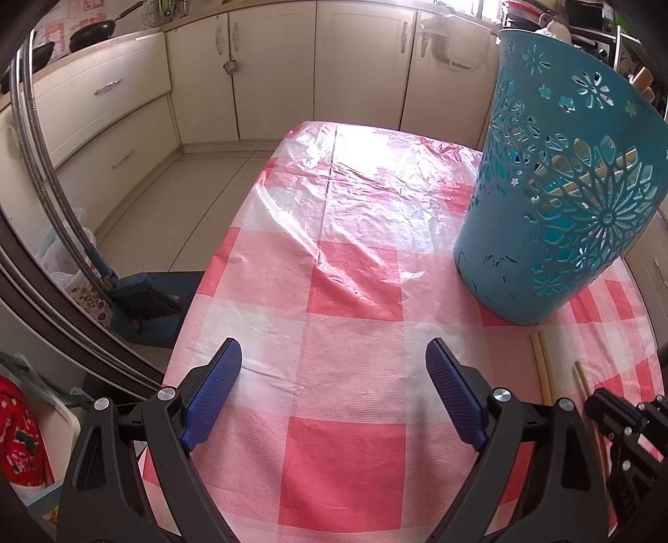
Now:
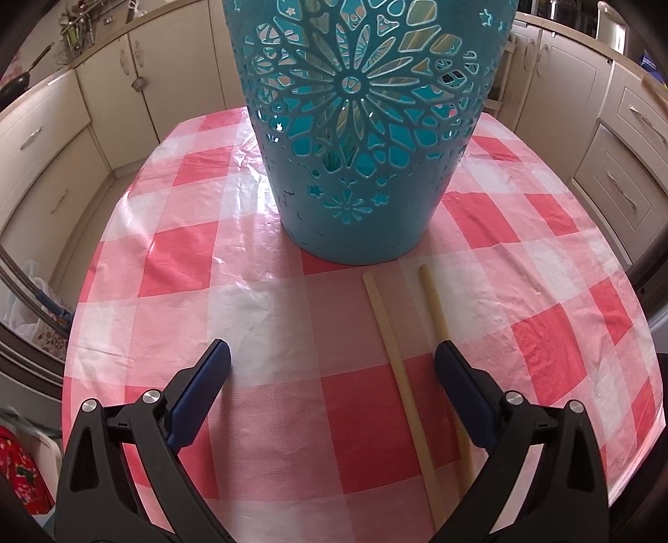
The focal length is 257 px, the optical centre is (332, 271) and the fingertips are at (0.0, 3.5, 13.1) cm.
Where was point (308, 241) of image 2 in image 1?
[494, 297]
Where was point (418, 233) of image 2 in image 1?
[557, 307]
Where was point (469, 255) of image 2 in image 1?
[575, 328]
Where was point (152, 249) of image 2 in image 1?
[321, 259]
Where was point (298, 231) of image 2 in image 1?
[490, 287]
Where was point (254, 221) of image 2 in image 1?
[433, 261]
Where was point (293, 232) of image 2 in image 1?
[480, 285]
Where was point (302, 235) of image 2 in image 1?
[490, 291]
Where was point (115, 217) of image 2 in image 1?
[253, 204]
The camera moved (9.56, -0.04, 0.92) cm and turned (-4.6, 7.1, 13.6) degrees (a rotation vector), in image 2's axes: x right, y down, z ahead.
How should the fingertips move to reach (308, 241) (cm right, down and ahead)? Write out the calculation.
In image 1: (494, 297)
Lens distortion: too large to triangulate
Depth ≈ 13.8 cm
Right of the camera = (x - centre x) × depth / focal length = (308 - 332) × 13.8 / 257 = -1.3 cm
Down from the camera = (y - centre y) × depth / focal length = (241 - 271) × 13.8 / 257 = -1.6 cm
From the fingertips = (right, down, depth) - fingertips = (-1.3, -1.6, 13.8) - (0.0, 3.5, 13.1) = (-1.3, -5.1, 0.7) cm
If I closed now, would that point be between the fingertips? no
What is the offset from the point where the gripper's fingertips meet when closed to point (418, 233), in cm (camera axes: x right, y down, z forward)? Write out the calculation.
In image 1: (557, 307)
Lens distortion: too large to triangulate
Depth ≈ 13.8 cm
Right of the camera ≈ 4.9 cm
Down from the camera ≈ -2.1 cm
From the fingertips = (right, down, depth) - fingertips = (4.9, -2.1, 13.8) - (0.0, 3.5, 13.1) = (4.9, -5.6, 0.7) cm
If I closed now, would that point be between the fingertips? no
